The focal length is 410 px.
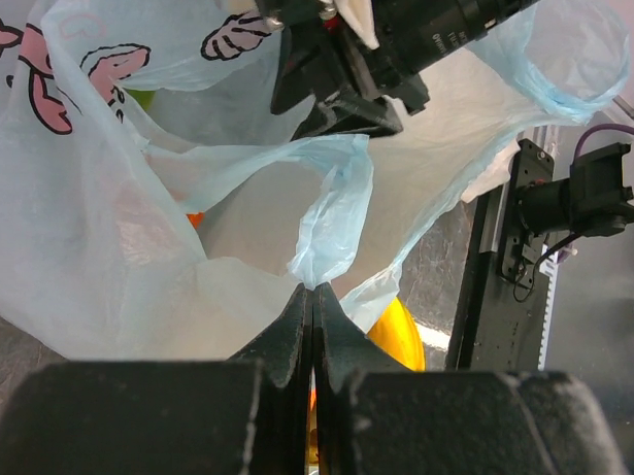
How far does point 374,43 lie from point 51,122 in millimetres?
206

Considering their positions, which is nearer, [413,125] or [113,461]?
[113,461]

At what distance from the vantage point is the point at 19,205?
0.245 m

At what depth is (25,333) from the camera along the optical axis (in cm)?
27.5

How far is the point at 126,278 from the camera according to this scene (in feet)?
0.803

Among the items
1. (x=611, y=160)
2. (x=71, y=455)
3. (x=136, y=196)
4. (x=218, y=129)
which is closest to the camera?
(x=71, y=455)

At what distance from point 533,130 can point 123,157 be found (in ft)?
1.800

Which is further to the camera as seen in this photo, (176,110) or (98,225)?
(176,110)

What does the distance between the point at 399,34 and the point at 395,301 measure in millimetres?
201

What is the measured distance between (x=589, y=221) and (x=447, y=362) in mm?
218

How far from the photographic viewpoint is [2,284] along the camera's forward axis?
23.9cm

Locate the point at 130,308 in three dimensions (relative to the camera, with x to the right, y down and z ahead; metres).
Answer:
(-0.114, 0.043, 0.245)

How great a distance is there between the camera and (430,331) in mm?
439

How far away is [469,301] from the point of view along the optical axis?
0.486m

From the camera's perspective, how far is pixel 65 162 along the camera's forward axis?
0.826ft

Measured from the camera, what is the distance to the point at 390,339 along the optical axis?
318 millimetres

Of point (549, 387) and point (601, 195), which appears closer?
point (549, 387)

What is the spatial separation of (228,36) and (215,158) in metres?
0.074

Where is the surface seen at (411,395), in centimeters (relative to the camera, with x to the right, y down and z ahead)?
(0.7, 1.2, 3.1)

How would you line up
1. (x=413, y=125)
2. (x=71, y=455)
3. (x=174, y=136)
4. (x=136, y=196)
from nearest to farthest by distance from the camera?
1. (x=71, y=455)
2. (x=136, y=196)
3. (x=413, y=125)
4. (x=174, y=136)

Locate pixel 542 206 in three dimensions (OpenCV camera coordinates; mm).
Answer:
(276, -38, 490)

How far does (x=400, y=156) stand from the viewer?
277 millimetres

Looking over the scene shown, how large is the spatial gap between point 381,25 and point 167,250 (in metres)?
0.175
